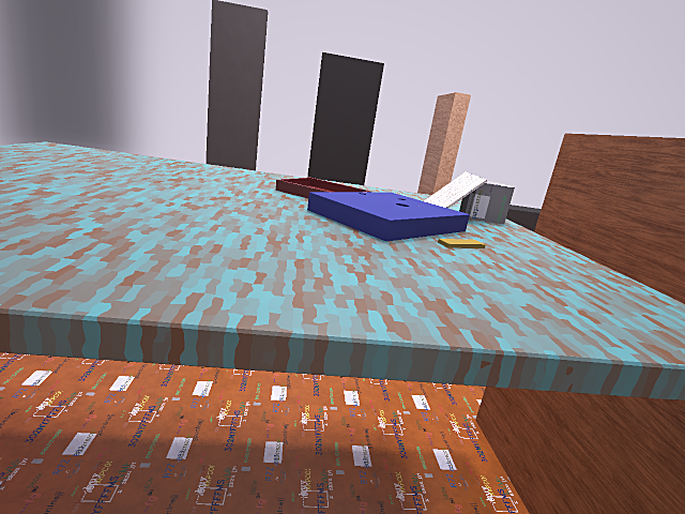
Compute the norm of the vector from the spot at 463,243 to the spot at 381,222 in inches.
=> Roughly 5 inches
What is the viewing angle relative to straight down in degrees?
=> Roughly 72 deg
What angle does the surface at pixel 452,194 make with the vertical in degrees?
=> Roughly 45 deg
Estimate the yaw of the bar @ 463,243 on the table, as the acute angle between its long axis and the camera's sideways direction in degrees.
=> Roughly 24 deg
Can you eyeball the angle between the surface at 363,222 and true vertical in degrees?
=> Roughly 0 deg
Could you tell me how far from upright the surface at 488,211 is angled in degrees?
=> Roughly 0 deg
